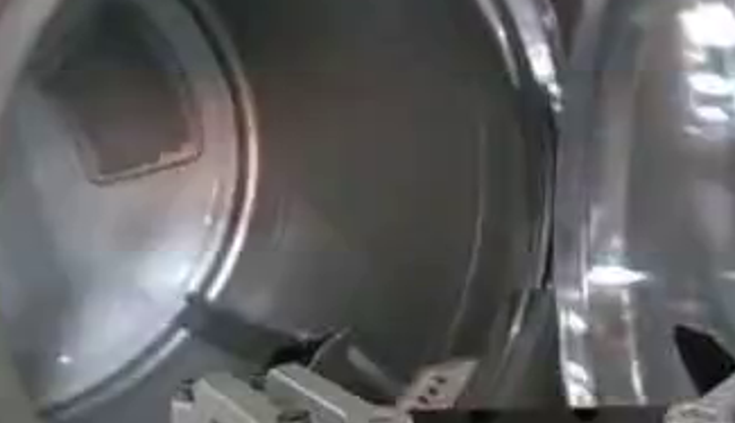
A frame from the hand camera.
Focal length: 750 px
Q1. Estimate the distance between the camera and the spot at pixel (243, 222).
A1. It's about 106.9cm away.

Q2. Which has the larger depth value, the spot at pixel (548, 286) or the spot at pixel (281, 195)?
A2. It's the spot at pixel (281, 195).

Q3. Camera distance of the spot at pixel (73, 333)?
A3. I'd say 105.1cm.

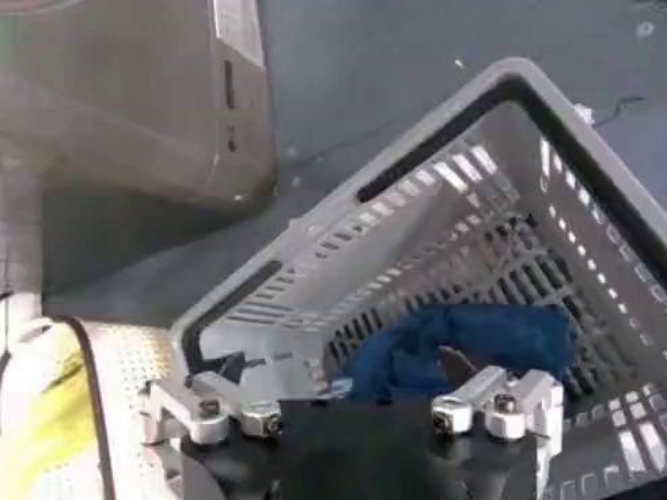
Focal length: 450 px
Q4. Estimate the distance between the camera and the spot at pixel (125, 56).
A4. It's about 49.0cm away.

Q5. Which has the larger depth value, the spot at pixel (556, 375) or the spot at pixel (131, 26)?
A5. It's the spot at pixel (131, 26).

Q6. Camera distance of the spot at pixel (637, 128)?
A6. I'd say 43.7cm.

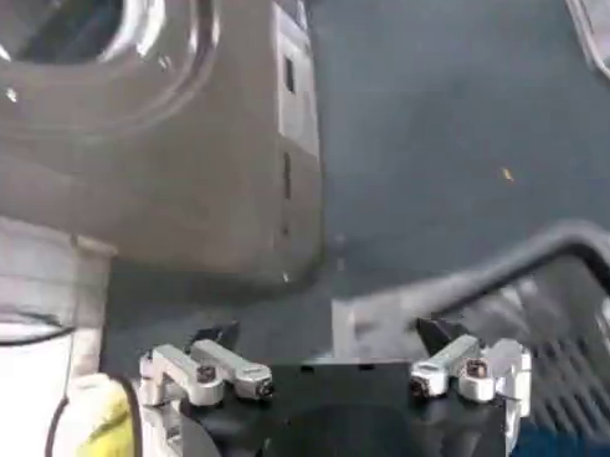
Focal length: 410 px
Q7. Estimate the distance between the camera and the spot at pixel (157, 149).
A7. It's about 47.1cm away.

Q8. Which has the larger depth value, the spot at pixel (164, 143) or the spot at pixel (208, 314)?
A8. It's the spot at pixel (208, 314).

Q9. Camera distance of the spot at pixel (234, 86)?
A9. I'd say 57.4cm.

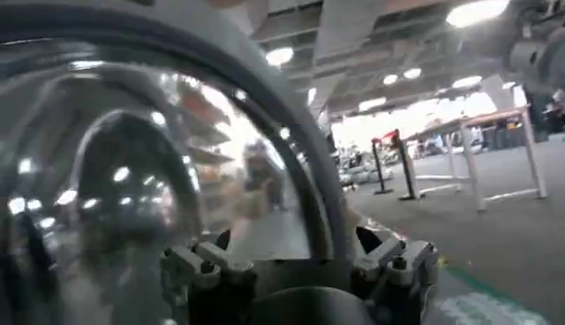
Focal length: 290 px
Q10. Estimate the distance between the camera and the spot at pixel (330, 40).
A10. It's about 587.4cm away.

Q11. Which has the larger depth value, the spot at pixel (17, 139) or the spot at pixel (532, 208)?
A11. It's the spot at pixel (532, 208).

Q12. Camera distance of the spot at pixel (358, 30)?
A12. I'd say 547.4cm.

